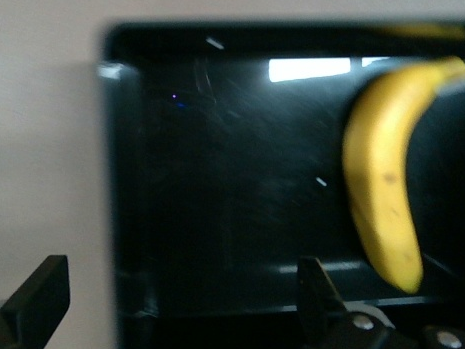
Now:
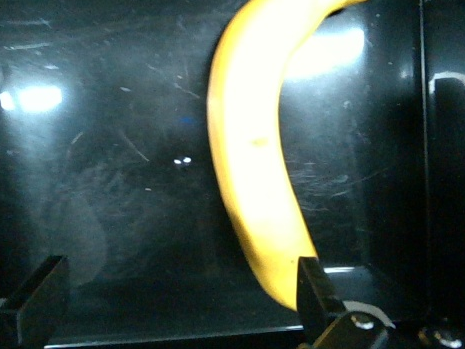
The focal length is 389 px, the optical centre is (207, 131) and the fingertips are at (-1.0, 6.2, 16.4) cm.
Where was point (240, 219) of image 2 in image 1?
[375, 229]
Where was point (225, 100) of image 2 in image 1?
[371, 151]
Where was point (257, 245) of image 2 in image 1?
[385, 248]
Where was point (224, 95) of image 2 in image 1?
[370, 148]
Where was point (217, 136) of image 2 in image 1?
[359, 173]
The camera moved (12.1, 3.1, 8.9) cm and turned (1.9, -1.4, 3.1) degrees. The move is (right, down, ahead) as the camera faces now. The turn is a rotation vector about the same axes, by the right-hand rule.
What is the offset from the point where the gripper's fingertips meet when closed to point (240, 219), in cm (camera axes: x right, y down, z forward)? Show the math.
Match in image 1: (375, 229)
Lens distortion: small
With the camera's turn undone = (375, 229) rotated by (-1.9, 1.4, -3.1) degrees = (393, 234)
Shift in x = 393 - 240 = 153 px
Pixels from centre = 393 - 207 = 186 px
Depth = (focal length * move right - pixels from centre * move ahead) / shift = (389 * 12.1 - 186 * 8.9) / 153 = (4706.9 - 1655.4) / 153 = 3051.5 / 153 = 19.9 cm
Right of the camera = (x - centre x) * depth / focal length = (240 - 207) * 19.9 / 389 = 1.7 cm
Down from the camera = (y - centre y) * depth / focal length = (219 - 131) * 19.9 / 389 = 4.5 cm
From the fingertips = (right, down, depth) - fingertips = (1.7, 4.5, 19.9) - (-1.0, 6.2, 16.4) = (2.7, -1.7, 3.5) cm
If I closed now, would that point be between the fingertips? no
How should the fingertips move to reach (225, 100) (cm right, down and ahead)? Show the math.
Match in image 1: (371, 151)
Lens distortion: small
With the camera's turn undone = (371, 151) rotated by (-1.9, 1.4, -3.1) degrees = (384, 155)
Shift in x = 384 - 225 = 159 px
Pixels from centre = 384 - 207 = 177 px
Depth = (focal length * move right - pixels from centre * move ahead) / shift = (389 * 12.1 - 177 * 8.9) / 159 = (4706.9 - 1575.3) / 159 = 3131.6 / 159 = 19.7 cm
Right of the camera = (x - centre x) * depth / focal length = (225 - 207) * 19.7 / 389 = 0.9 cm
Down from the camera = (y - centre y) * depth / focal length = (100 - 131) * 19.7 / 389 = -1.6 cm
From the fingertips = (right, down, depth) - fingertips = (0.9, -1.6, 19.7) - (-1.0, 6.2, 16.4) = (1.9, -7.8, 3.3) cm
If I closed now, would that point be between the fingertips? no
